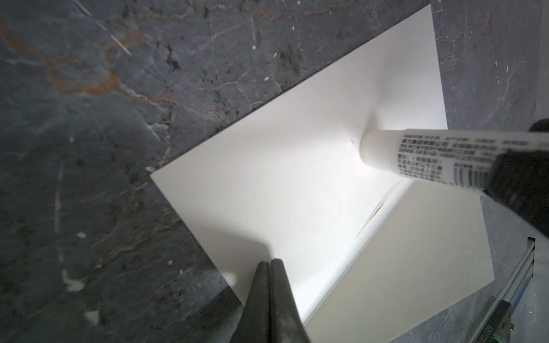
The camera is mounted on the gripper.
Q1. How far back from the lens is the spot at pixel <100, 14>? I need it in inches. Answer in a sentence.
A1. The range from the camera to the spot at pixel <100, 14> is 2.3 in.

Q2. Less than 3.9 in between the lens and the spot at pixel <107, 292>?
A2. Yes.

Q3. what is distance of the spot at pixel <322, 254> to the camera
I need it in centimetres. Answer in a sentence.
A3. Along the camera's viewing axis, the spot at pixel <322, 254> is 11.7 cm out.

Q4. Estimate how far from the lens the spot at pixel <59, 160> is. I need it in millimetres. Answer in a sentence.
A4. From where the picture was taken, the spot at pixel <59, 160> is about 59 mm away.

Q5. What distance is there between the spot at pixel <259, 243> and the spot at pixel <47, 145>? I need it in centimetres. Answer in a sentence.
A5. The direct distance between the spot at pixel <259, 243> and the spot at pixel <47, 145> works out to 8.2 cm.

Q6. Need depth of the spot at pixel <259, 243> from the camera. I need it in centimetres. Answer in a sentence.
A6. From the viewpoint of this photo, the spot at pixel <259, 243> is 9.6 cm away.

